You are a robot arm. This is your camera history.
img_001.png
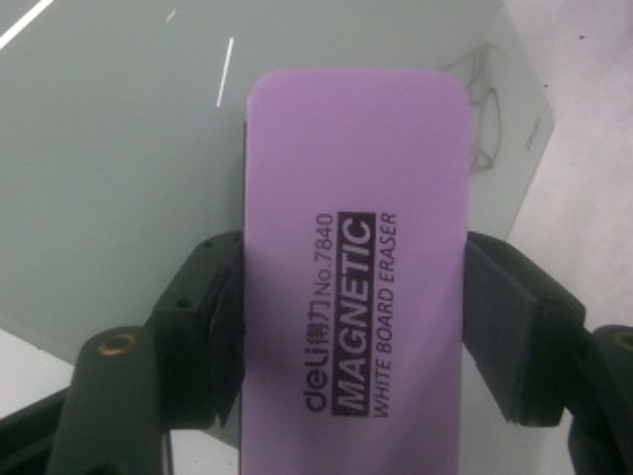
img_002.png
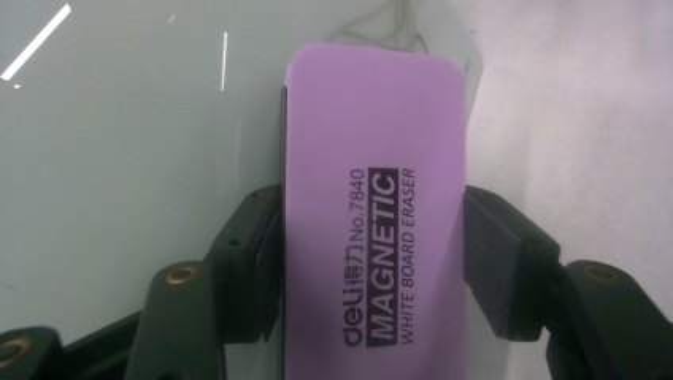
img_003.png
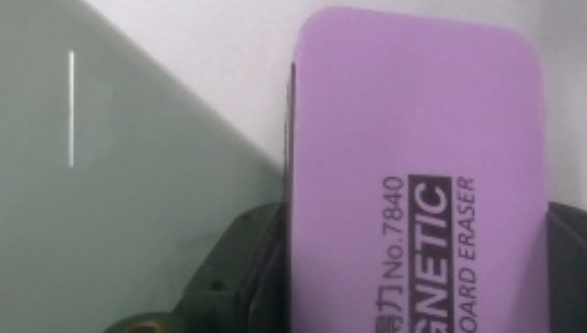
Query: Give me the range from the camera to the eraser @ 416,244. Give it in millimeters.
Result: 78
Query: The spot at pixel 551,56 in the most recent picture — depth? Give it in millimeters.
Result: 181
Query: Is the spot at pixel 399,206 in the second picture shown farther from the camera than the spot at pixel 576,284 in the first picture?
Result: no
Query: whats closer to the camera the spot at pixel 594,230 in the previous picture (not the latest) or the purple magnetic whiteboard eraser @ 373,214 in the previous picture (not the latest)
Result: purple magnetic whiteboard eraser @ 373,214 in the previous picture (not the latest)
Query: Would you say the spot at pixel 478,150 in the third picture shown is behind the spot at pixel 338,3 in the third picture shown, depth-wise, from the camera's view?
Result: no
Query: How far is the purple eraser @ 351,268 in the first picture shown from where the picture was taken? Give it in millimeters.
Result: 84
